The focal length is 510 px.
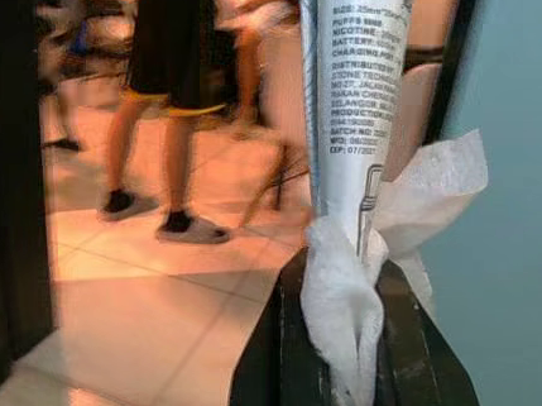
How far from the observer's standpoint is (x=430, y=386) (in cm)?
6.8

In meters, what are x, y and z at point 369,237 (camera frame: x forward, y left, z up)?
(0.085, -0.017, -0.006)

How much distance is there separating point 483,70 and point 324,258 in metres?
0.645

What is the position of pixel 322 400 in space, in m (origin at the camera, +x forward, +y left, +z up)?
(0.065, -0.007, -0.025)

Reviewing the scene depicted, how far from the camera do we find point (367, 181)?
0.275 ft

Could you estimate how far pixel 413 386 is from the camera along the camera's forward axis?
0.222 feet

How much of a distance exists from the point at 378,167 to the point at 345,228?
0.011m

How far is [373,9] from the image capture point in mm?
82

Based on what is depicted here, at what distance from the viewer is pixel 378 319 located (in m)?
0.074

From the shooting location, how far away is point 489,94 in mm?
649

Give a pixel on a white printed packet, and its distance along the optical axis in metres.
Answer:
(361,55), 0.083 metres

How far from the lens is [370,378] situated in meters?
0.071

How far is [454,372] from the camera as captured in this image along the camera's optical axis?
0.070 meters
